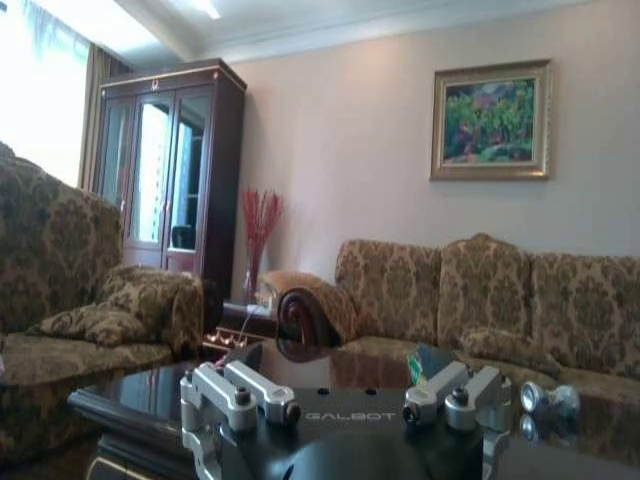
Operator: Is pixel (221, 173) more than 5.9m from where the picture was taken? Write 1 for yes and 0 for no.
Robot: 0
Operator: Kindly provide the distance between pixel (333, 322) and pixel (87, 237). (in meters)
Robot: 1.305m.
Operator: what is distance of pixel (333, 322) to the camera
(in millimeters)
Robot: 1834mm.
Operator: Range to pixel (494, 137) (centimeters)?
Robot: 236.8cm.
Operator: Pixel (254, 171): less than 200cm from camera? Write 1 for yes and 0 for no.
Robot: 0
